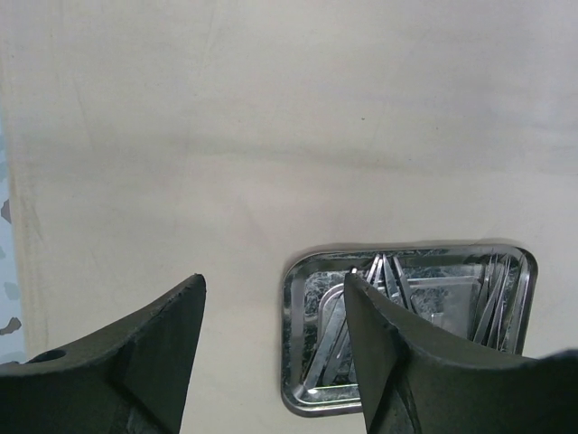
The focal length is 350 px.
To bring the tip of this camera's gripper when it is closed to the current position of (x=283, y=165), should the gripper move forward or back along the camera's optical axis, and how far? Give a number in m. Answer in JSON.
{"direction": "forward", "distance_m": 0.134}

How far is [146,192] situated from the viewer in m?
0.27

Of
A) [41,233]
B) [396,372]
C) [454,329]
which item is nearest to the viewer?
[396,372]

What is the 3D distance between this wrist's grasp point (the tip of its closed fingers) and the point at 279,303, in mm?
171

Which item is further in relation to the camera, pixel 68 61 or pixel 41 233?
pixel 41 233

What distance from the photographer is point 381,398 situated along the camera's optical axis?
0.301 feet

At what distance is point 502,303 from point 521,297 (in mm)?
20

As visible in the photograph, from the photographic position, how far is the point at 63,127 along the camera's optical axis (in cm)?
25.3

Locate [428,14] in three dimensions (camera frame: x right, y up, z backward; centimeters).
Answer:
(10.4, 15.9, -27.0)

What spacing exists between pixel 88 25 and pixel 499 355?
0.977ft

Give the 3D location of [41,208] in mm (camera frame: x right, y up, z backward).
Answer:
(-191, 9, -263)

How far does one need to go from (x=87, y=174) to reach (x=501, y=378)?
0.29m

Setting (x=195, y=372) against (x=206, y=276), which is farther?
(x=195, y=372)

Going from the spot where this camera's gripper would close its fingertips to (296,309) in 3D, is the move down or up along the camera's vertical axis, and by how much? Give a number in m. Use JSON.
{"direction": "down", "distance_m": 0.055}

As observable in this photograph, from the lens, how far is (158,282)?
0.29 metres

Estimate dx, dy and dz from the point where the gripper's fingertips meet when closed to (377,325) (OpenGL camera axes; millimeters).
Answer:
(30, -4, 54)

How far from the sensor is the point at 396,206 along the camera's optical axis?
0.30 meters

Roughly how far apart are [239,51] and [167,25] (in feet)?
0.17

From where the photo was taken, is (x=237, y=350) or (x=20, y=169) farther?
(x=237, y=350)

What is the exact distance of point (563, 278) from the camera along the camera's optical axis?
0.35m

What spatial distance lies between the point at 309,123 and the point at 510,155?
18.4 cm

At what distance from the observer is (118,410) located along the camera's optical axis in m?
0.07

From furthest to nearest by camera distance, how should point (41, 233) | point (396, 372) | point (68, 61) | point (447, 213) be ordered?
point (447, 213) > point (41, 233) > point (68, 61) > point (396, 372)

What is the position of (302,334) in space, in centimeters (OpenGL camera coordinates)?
(0.7, -10.4, -32.0)

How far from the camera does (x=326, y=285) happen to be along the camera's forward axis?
1.031 feet

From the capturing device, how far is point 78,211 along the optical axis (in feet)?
0.88

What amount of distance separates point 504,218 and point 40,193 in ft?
1.28
